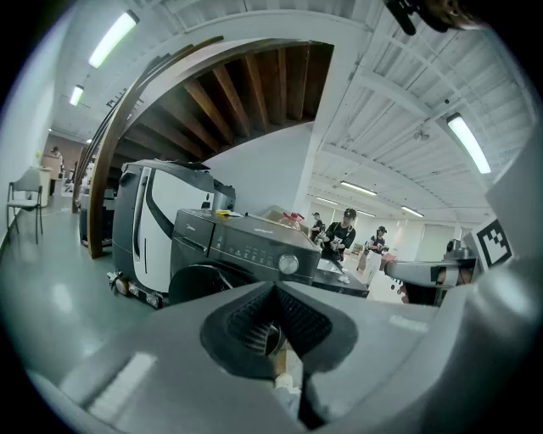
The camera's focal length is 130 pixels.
Along the viewing direction, how far away is the point at 193,285, in cm? Number only.
39.0
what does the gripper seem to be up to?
it looks like it's working near the front of a dark appliance with a control panel, but the exact task isn't clear.
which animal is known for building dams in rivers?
beavers are the ones known for building dams.
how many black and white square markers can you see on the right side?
i can see one, over at the right edge.
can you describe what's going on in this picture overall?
it's a fisheye view from a gripper inside a big bright indoor space with a white ceiling and a greenish floor. a dark appliance with a control panel and a silver knob sits just ahead, with a tall white and black machine next to it and a staircase behind. a few people in dark tops and caps are standing in the background on the right.
